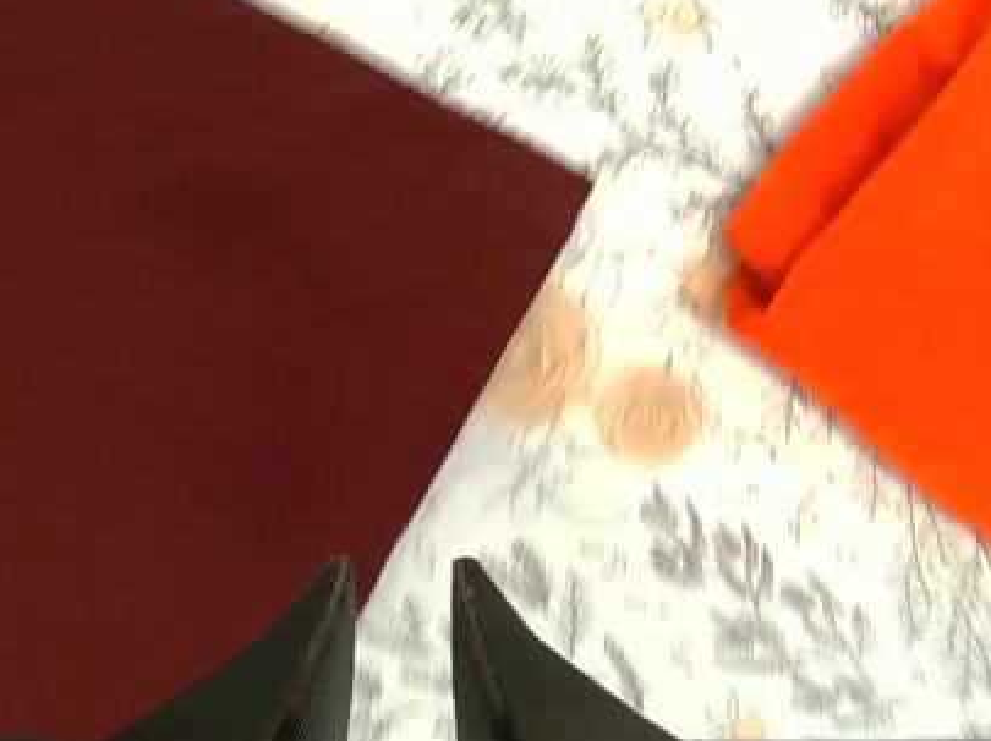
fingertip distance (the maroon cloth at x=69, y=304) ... 13.9 cm
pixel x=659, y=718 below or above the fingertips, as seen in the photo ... below
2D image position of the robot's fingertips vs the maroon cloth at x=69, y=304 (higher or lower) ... lower
